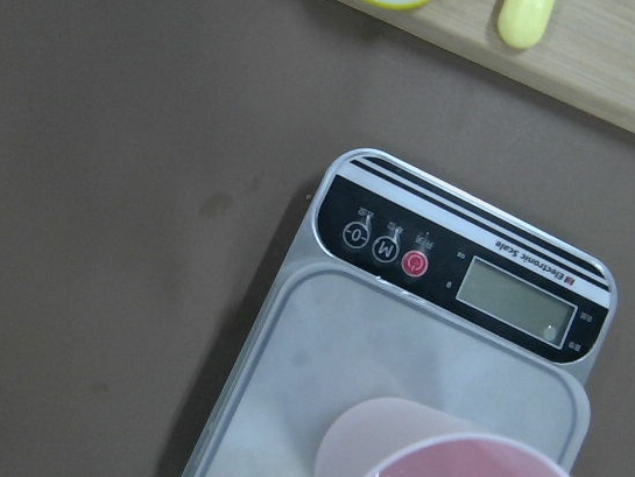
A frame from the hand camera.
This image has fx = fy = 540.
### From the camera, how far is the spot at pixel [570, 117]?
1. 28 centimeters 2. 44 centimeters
1.

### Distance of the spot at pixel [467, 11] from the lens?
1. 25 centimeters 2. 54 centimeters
1.

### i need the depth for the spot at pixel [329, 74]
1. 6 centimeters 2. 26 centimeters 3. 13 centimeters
2.

